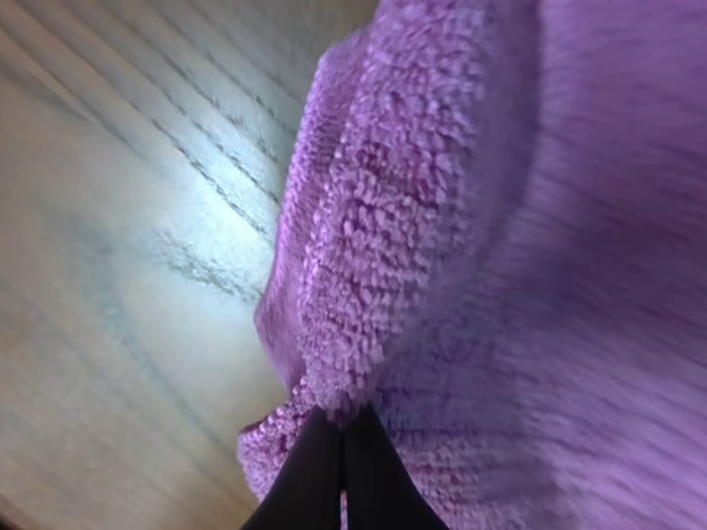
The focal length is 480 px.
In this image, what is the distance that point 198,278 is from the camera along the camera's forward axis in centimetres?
14.3

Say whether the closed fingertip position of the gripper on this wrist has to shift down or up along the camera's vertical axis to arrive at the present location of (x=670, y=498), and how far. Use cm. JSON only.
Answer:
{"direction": "down", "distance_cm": 3.2}

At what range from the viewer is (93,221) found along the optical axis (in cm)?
14.3

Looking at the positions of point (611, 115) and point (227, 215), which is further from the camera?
point (227, 215)

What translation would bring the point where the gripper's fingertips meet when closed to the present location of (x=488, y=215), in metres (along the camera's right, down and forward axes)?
(0.035, -0.046, 0.015)

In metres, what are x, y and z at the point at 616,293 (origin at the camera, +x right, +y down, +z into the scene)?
(0.065, 0.007, 0.121)

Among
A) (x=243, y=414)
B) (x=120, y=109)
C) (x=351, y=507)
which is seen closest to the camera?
(x=351, y=507)

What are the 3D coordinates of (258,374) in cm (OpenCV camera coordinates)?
(-3.1, 3.5, 15.2)

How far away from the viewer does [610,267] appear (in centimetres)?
11.9

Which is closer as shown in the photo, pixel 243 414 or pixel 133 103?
pixel 133 103

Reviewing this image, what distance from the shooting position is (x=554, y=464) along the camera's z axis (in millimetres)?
140

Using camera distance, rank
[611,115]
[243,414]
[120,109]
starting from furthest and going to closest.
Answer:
[243,414] → [120,109] → [611,115]

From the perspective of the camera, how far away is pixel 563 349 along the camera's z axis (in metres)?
0.13

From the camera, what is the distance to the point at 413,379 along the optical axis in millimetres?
126

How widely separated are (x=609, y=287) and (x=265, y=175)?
9.2 cm

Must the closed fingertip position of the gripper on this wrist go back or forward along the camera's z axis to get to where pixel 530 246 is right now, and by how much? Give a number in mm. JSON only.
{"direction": "forward", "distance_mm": 23}

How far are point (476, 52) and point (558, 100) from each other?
0.03 meters

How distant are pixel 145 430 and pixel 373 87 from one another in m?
0.15

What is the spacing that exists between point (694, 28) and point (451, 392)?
0.10 metres

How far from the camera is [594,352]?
12.8cm

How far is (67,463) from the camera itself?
0.19 meters

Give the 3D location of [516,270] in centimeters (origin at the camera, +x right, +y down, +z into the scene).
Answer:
(4.0, 0.1, 12.0)

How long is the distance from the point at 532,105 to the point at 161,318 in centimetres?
12.3

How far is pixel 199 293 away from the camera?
146mm

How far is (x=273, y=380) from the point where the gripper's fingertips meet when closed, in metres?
0.06

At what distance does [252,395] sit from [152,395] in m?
0.04
